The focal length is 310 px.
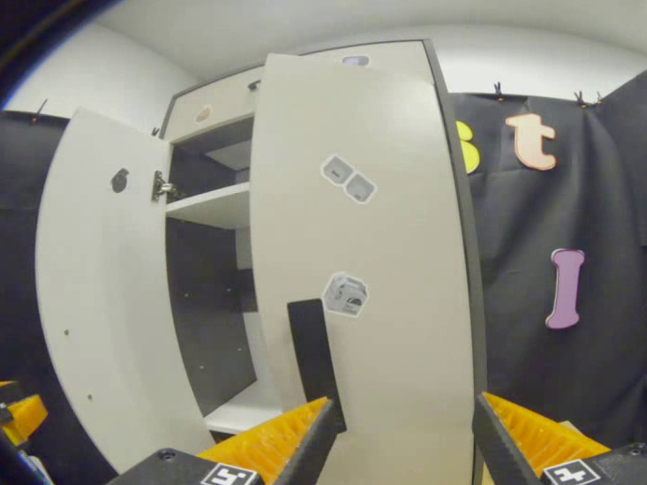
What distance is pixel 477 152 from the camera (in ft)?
3.040

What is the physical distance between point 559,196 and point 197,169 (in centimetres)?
109.2

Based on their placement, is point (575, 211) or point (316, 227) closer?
point (316, 227)

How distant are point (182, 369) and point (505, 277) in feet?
3.132

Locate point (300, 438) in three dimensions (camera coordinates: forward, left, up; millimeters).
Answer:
(99, 15, -89)

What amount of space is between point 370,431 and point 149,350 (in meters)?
0.358

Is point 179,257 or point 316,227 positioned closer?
point 316,227

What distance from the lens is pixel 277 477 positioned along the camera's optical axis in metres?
0.069

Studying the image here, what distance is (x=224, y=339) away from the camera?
0.617 metres

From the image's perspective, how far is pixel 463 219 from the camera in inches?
13.90

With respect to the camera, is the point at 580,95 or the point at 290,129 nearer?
the point at 290,129

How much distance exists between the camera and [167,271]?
0.482 metres

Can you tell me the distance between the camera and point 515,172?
869 millimetres

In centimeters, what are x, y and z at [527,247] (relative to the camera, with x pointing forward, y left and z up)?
(83.4, -66.9, 0.0)

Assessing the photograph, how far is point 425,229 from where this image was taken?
1.134ft

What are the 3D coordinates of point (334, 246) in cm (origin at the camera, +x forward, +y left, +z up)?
(32.7, -1.2, -0.5)

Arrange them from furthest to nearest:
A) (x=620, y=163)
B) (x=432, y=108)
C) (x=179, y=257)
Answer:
(x=620, y=163) → (x=179, y=257) → (x=432, y=108)

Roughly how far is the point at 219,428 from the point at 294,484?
519 mm

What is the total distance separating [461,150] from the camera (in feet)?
1.223

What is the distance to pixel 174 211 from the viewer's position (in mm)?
487

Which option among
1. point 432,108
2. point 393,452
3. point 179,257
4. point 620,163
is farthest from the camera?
point 620,163

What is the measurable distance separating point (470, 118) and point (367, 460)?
1.177m

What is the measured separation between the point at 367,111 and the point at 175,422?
610 millimetres
